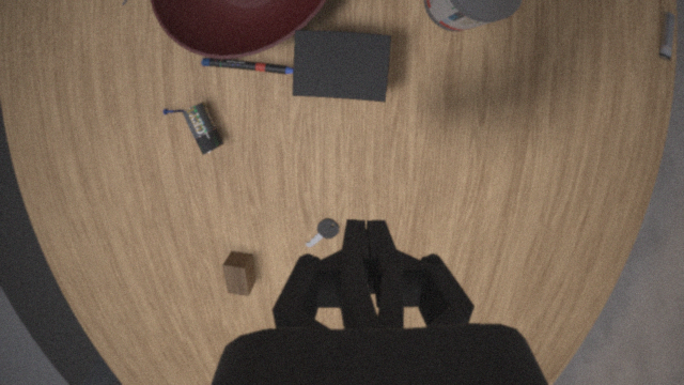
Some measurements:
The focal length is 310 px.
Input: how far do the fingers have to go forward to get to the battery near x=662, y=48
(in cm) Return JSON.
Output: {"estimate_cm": 14.6}
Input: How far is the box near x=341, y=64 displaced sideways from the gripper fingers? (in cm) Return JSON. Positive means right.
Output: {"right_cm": -1.3}
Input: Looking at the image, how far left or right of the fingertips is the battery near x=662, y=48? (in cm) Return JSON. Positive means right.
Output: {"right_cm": 39.2}
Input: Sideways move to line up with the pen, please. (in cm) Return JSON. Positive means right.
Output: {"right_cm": -10.4}
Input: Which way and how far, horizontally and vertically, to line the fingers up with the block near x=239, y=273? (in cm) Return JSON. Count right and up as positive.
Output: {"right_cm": -13.4, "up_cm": -15.0}
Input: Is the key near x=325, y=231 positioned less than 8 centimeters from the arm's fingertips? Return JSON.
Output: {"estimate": false}
